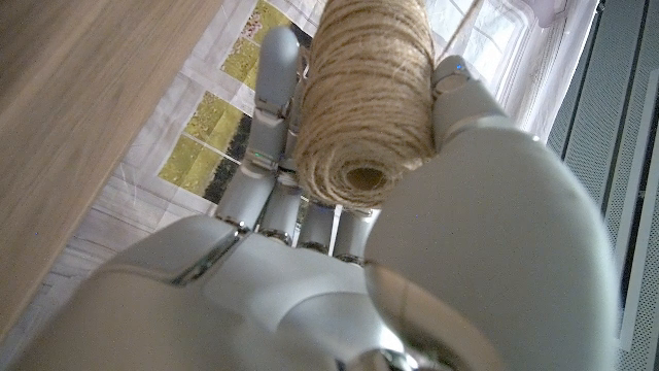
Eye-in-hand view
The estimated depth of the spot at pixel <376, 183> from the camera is 98 millimetres.
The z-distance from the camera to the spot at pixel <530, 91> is 634 millimetres.
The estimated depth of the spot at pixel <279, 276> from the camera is 70 millimetres.
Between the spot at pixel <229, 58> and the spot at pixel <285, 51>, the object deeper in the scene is the spot at pixel <229, 58>.
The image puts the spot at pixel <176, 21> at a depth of 310 millimetres.
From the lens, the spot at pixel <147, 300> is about 50 millimetres away.
